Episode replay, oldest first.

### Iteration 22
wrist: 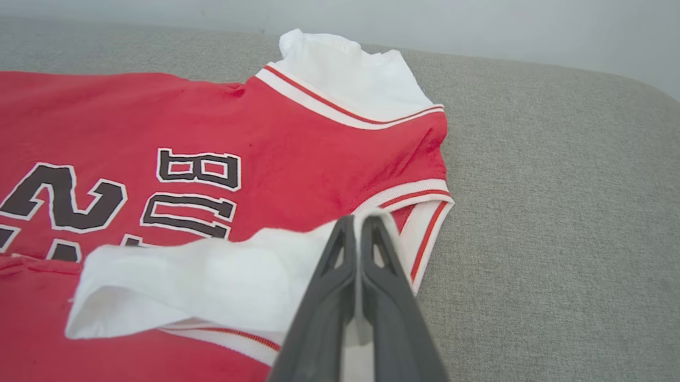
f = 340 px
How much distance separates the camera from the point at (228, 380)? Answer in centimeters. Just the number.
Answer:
16.7
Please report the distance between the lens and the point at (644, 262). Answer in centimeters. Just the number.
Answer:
20.3

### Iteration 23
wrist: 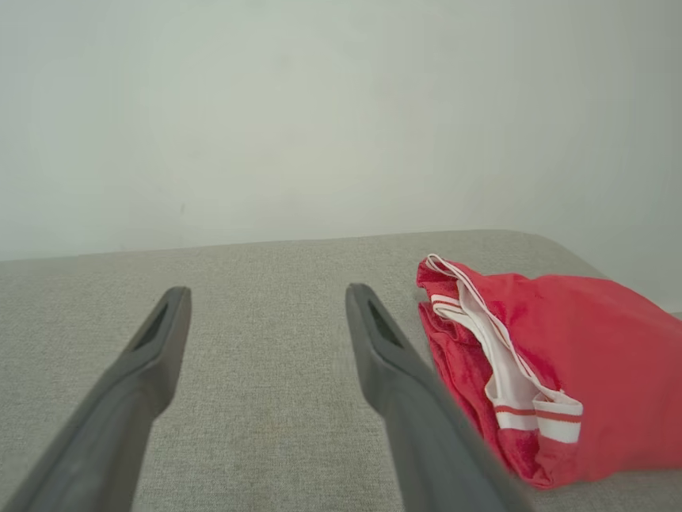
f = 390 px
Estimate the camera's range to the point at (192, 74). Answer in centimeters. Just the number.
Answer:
56.0
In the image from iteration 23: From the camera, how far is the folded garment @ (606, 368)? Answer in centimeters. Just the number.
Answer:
24.9
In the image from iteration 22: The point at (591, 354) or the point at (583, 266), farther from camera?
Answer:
point at (583, 266)

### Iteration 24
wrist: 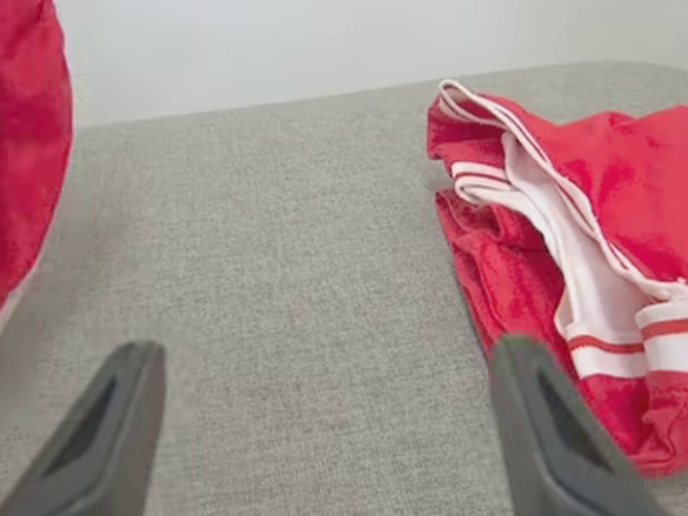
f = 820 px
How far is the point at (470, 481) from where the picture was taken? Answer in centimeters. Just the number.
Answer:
22.0
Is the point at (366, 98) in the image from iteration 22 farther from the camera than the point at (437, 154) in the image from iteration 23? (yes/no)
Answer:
No.
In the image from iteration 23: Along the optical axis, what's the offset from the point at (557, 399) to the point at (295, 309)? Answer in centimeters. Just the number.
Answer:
13.6
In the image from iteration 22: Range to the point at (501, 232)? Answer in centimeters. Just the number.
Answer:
21.3
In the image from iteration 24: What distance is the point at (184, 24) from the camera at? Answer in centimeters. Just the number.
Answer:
63.8
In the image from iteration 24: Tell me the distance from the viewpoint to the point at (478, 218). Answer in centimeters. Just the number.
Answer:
29.9
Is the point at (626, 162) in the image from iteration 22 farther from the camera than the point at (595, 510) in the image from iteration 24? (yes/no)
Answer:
Yes.
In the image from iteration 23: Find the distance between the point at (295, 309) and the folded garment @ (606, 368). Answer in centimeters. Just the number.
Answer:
21.7
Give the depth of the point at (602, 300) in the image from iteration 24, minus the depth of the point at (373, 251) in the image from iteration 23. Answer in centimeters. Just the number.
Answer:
-21.8
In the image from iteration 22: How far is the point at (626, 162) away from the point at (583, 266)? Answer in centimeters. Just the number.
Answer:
12.3
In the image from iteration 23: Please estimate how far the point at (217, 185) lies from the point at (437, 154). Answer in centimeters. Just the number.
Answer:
35.3
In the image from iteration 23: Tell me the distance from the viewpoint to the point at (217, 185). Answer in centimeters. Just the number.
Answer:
62.8
